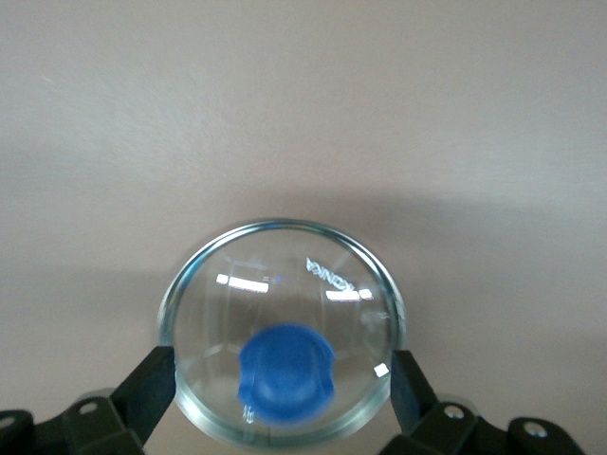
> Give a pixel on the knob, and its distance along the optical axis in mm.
(x=285, y=373), 207 mm
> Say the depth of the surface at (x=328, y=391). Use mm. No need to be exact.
214
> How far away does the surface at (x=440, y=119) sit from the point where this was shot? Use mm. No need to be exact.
252
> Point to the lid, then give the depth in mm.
(x=285, y=275), 258 mm
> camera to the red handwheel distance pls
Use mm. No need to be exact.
Not in this picture
